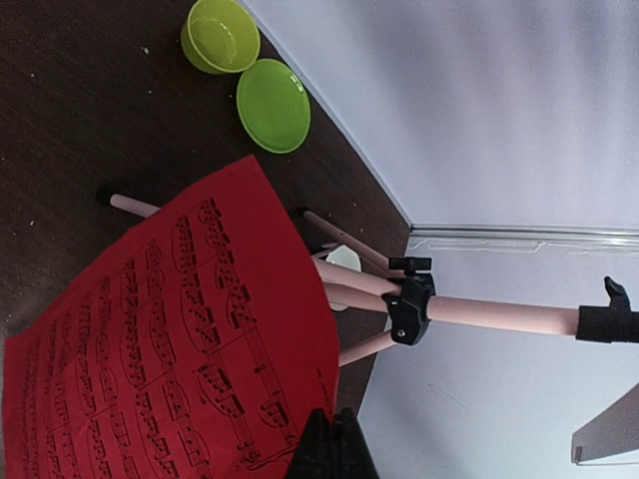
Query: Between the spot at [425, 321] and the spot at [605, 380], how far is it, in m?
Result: 0.629
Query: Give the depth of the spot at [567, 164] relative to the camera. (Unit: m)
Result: 0.524
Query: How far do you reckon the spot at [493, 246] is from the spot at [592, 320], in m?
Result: 0.703
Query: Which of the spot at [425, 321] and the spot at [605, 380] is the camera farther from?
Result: spot at [605, 380]
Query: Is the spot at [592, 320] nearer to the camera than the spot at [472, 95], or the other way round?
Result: spot at [592, 320]
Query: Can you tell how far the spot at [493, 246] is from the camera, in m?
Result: 0.819
